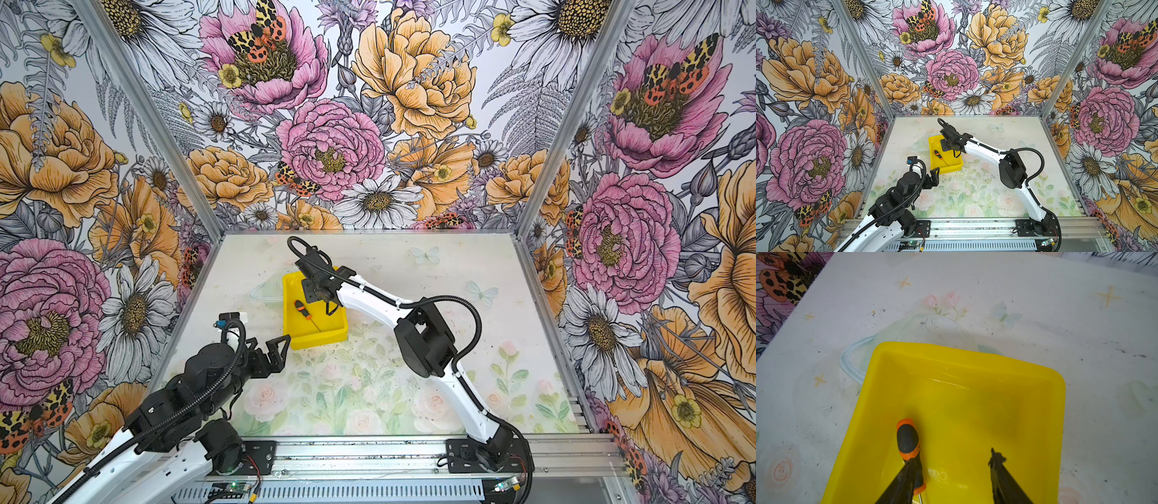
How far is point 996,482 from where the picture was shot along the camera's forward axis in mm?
78

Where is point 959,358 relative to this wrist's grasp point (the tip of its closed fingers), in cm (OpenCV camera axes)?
(0.7, -7.3, 4.0)

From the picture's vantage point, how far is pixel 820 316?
0.276 m

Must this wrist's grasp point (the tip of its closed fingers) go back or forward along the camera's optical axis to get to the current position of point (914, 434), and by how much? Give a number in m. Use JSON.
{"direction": "forward", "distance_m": 0.072}

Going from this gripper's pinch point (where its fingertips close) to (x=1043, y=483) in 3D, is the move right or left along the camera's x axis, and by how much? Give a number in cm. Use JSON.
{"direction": "right", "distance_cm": 6.7}

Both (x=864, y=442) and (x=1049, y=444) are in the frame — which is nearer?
(x=1049, y=444)

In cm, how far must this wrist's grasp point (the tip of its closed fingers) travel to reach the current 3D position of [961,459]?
9.2

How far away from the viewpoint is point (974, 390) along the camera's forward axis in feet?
0.630

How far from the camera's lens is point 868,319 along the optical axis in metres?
0.257

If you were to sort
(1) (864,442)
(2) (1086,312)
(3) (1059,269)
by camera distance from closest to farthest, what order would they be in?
1. (1) (864,442)
2. (2) (1086,312)
3. (3) (1059,269)

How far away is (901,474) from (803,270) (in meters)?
0.504

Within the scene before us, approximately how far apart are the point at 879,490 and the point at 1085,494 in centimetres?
24.3

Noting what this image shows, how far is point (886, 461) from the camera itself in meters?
0.187

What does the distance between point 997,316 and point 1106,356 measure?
15.3cm

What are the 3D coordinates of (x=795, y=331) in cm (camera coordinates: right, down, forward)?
(-30.8, -9.5, 27.5)

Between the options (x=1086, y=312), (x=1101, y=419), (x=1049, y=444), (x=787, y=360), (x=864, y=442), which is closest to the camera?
(x=1049, y=444)

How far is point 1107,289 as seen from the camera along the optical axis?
0.207 metres

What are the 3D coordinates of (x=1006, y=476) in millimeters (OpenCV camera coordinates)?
(28, 45, 73)

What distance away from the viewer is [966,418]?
0.187m

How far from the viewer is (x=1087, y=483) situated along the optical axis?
157 millimetres

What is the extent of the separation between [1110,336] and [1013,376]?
0.181m

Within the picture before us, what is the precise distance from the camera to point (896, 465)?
0.610 feet

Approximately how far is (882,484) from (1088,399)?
0.923 ft

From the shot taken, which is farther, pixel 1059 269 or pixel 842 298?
pixel 842 298

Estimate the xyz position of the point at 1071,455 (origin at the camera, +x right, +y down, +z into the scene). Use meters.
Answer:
(0.139, 0.078, 0.165)

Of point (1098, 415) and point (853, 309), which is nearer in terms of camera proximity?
point (1098, 415)

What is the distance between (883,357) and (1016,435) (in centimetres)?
17.4
